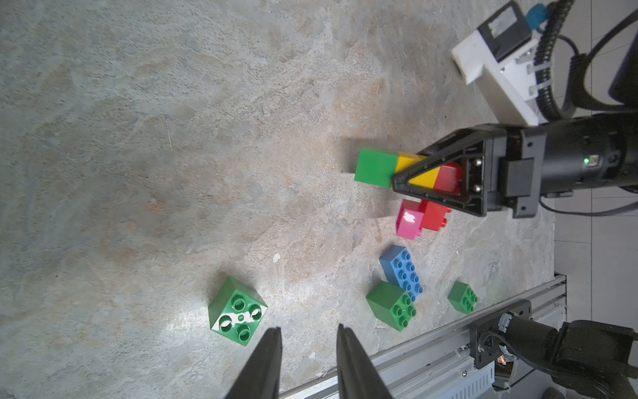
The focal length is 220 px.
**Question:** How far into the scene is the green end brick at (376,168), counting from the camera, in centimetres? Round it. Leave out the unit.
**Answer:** 23

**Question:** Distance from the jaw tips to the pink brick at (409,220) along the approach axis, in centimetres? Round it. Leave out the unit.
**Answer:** 14

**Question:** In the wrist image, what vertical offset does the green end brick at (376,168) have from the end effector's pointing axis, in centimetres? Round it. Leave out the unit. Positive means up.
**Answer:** 2

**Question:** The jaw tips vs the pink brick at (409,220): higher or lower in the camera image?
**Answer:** lower

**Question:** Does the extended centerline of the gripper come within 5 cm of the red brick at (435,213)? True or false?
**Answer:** false

